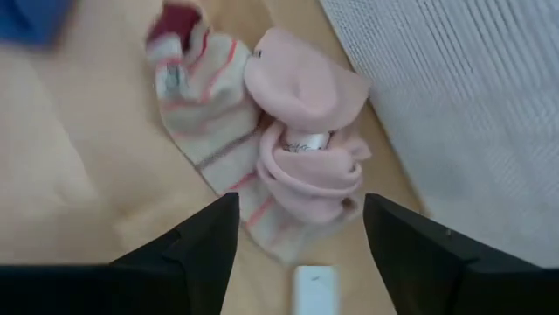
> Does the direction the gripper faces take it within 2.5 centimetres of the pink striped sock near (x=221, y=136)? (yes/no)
no
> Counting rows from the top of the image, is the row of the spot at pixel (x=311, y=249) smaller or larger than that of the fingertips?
larger
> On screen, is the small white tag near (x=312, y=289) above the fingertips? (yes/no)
no
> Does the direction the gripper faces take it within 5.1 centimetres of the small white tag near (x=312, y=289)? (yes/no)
no
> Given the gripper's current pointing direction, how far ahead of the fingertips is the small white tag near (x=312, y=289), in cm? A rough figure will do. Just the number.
5
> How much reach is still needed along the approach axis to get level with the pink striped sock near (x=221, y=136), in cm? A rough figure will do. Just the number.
6
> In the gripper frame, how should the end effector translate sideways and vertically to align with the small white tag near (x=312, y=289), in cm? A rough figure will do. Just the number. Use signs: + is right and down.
[1, 9]
